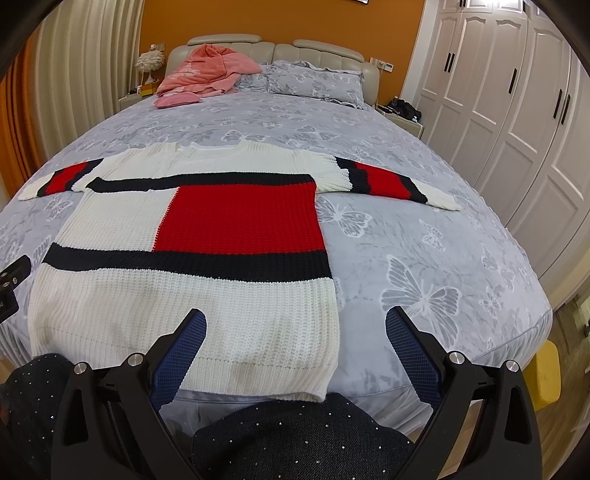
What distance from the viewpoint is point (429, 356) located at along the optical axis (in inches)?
2.78

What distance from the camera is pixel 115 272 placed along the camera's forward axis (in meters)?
0.18

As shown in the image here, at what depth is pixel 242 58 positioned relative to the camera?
1200 millimetres

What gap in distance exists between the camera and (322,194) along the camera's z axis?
0.40m

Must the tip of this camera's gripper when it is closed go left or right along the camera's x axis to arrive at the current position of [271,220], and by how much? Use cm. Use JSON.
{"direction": "left", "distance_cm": 3.2}

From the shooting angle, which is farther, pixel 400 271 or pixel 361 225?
pixel 361 225

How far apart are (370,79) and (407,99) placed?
743 millimetres

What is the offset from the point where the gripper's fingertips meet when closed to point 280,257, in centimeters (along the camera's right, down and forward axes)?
(-1.8, -2.7, 12.1)

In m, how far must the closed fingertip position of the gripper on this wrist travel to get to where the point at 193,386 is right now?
0.12

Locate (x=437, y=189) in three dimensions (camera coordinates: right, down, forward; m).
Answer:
(0.385, -0.159, 0.523)

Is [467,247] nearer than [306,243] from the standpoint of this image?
No

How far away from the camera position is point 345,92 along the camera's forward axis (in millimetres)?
1193

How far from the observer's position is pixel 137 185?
0.30 m

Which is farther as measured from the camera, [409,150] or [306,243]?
[409,150]

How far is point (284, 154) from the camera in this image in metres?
0.47

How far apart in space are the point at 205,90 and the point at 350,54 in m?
1.24

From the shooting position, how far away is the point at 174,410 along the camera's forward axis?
0.14m

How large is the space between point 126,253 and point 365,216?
353 mm

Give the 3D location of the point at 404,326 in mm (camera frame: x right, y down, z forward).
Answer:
(49, 36, 91)

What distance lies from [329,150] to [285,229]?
38.1 centimetres

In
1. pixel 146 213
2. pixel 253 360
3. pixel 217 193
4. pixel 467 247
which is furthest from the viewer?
pixel 467 247

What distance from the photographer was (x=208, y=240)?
0.24 m

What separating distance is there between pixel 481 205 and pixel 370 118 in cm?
74.8

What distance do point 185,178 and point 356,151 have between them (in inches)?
18.60

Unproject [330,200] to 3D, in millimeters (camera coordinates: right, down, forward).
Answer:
(60, -82, 387)

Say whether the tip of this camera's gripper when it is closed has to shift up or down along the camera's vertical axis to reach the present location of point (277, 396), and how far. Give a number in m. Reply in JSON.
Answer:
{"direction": "down", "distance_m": 0.086}

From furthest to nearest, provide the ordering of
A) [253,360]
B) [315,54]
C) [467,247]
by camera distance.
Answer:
[315,54] > [467,247] > [253,360]
